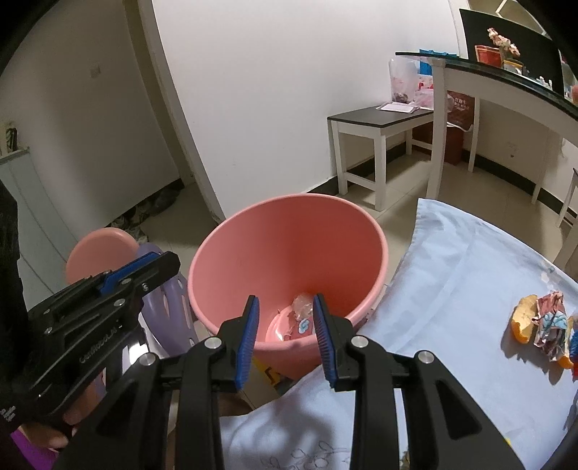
Which of the two, pixel (408, 153) or pixel (207, 190), is further from the camera? Out of pixel (408, 153) and pixel (207, 190), the one further from the camera is pixel (408, 153).
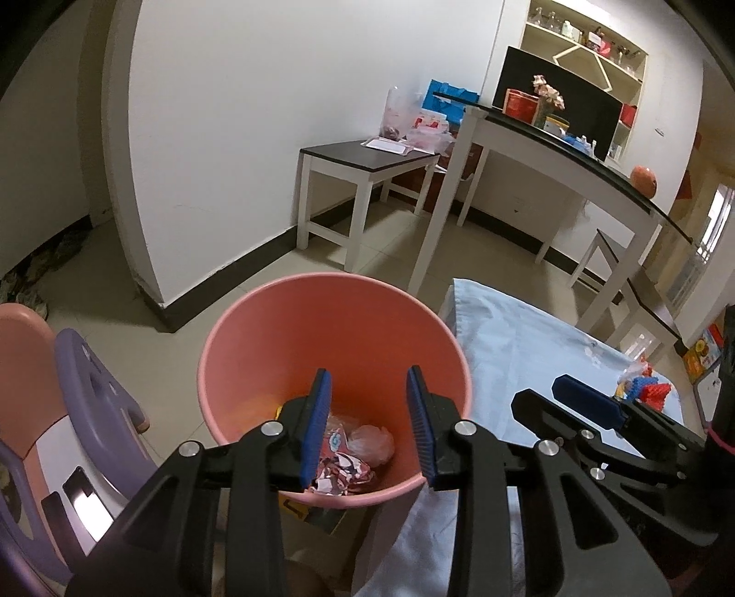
Which of the two, pixel (442, 86) or pixel (157, 386), is further from the camera? Out of pixel (442, 86) and pixel (157, 386), the one further from the camera is pixel (442, 86).
